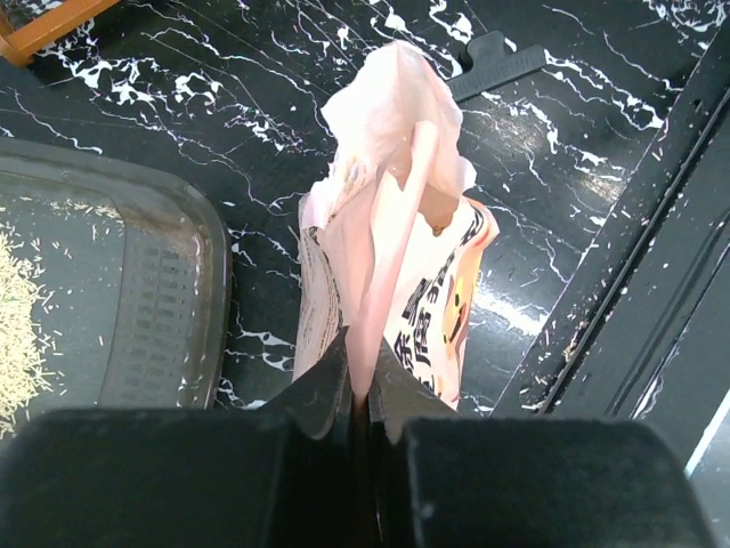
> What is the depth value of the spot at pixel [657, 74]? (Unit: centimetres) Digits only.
40.0
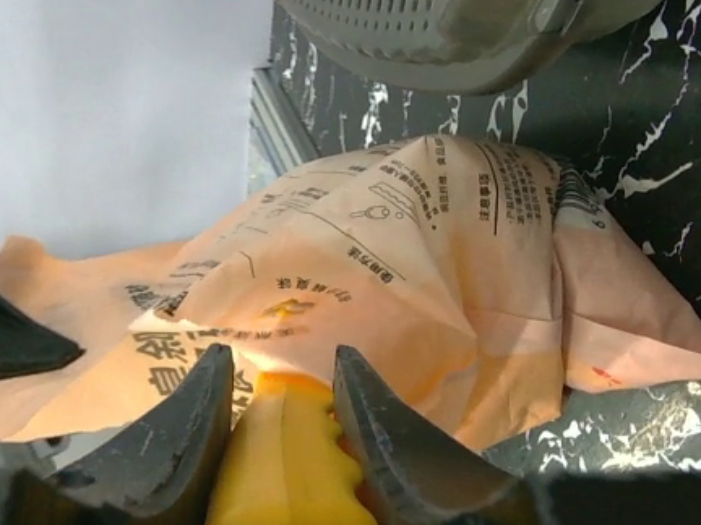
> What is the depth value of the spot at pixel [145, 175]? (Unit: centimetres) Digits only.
79.8
